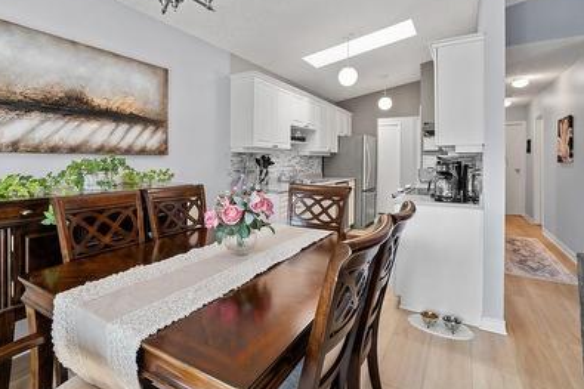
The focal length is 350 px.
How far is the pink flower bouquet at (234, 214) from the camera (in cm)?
153.9
